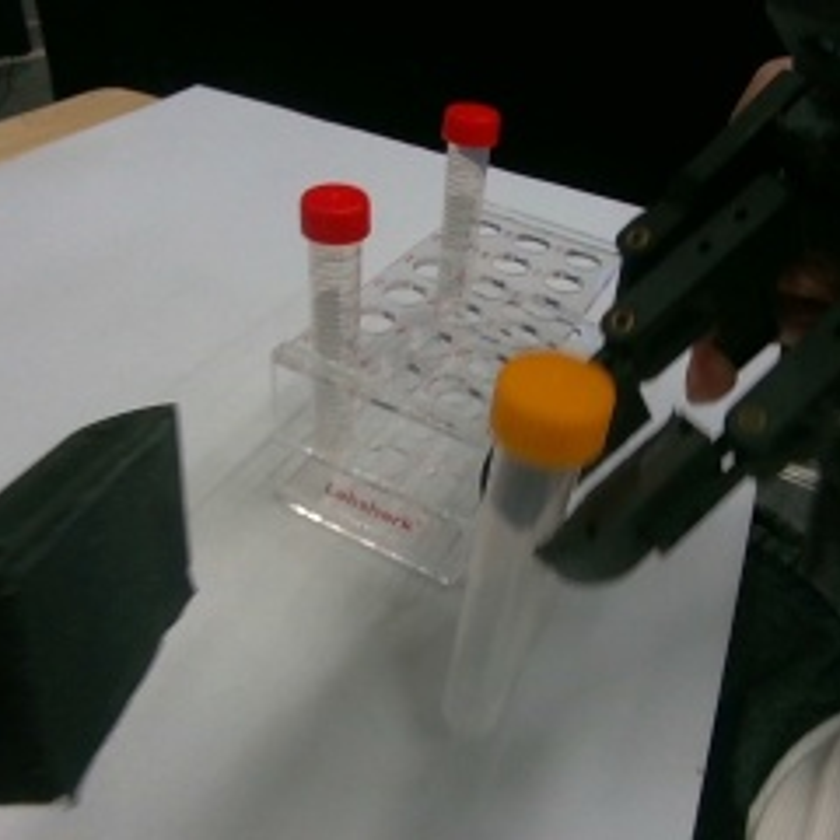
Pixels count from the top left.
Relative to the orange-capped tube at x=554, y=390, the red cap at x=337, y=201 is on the left in the image.
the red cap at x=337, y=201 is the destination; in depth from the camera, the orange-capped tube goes farther
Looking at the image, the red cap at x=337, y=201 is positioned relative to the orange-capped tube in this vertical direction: up.
